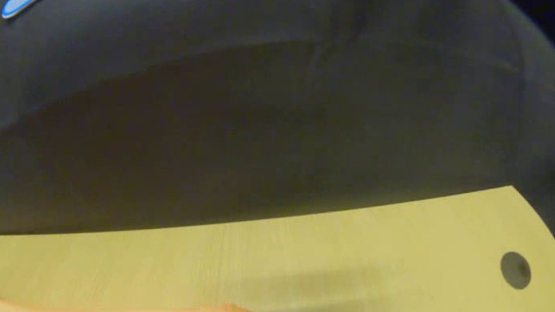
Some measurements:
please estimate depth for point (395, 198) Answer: 0.301m
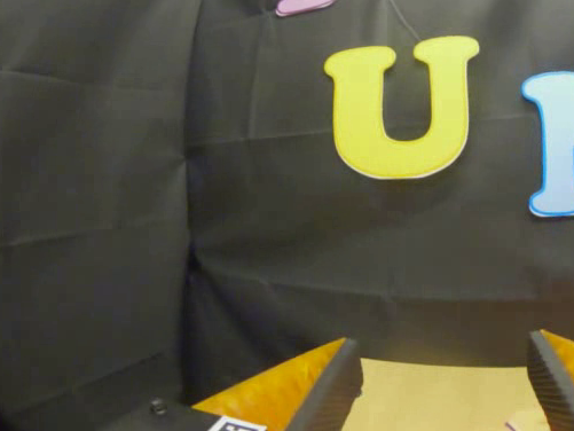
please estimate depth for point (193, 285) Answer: 1.119m
